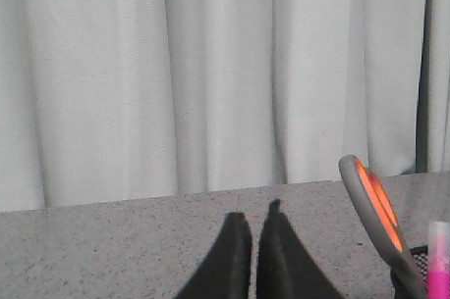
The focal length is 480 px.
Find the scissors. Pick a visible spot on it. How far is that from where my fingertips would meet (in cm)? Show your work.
Where the fingertips would meet: pixel (255, 247), depth ≈ 11.6 cm
Scissors: pixel (372, 207), depth ≈ 28.8 cm
Forward = object depth - fingertip depth = 28.8 - 11.6 = 17.2 cm
Right of the fingertips ≈ 6.9 cm
Down from the fingertips ≈ 2.5 cm
Straight-line distance = √(forward² + right² + down²) = √(17.2² + 6.9² + 2.5²) = 18.7 cm
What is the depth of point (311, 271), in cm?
8.6
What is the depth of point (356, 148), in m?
0.697
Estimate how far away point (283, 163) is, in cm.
68.7
